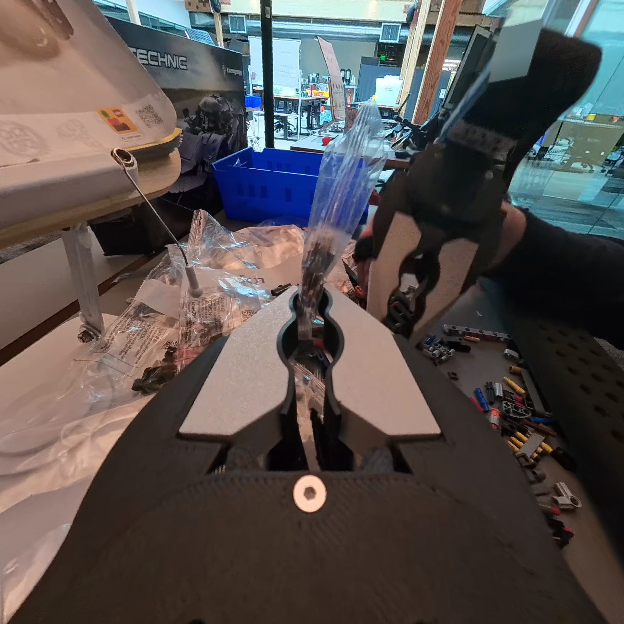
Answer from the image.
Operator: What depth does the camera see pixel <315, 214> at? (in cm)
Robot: About 10.0 centimetres.
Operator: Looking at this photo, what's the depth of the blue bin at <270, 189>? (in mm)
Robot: 477 millimetres or so.
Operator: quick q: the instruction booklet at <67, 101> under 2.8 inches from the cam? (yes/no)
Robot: No.
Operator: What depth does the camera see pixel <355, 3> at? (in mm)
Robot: The camera is 4777 millimetres from pixel <355, 3>.
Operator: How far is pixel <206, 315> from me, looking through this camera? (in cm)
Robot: About 24.7 centimetres from the camera.
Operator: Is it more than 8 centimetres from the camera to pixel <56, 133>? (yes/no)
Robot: Yes.
